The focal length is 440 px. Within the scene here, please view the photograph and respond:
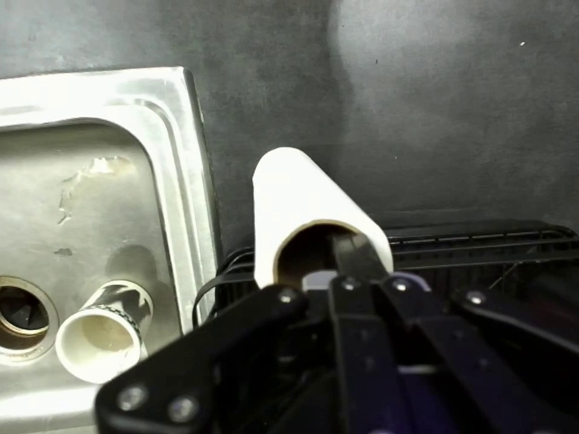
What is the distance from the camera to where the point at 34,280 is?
0.542 metres

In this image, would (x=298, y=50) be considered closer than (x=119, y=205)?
Yes

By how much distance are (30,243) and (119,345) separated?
16.4cm

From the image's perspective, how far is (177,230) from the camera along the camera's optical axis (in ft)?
1.222

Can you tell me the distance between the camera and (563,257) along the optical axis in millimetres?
279

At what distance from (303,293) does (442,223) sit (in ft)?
0.979

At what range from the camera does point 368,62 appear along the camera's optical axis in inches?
13.64

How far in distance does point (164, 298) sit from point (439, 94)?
38.9 centimetres

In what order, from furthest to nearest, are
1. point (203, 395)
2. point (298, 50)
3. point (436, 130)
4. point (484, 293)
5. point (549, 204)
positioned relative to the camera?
point (549, 204)
point (436, 130)
point (298, 50)
point (484, 293)
point (203, 395)

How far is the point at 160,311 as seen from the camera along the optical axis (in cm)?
55.0

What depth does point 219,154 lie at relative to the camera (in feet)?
1.183

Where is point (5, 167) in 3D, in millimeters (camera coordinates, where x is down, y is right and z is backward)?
(-56, -317, -482)

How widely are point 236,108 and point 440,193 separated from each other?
0.608 ft

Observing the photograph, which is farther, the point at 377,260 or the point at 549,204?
the point at 549,204

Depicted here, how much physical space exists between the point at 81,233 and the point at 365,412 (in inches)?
20.40

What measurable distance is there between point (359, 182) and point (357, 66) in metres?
0.093

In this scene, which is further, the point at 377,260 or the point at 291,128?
the point at 291,128

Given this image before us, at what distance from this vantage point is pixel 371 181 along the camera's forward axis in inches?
14.73

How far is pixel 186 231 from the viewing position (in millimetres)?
371

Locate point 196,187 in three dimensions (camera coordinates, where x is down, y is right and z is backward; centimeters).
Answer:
(-2.5, -7.7, -36.2)

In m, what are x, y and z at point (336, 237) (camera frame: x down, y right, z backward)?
(0.008, 0.017, -0.165)

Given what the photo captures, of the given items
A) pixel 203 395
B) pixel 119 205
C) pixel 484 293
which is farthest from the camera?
pixel 119 205

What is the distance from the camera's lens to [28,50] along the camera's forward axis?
32.8 cm
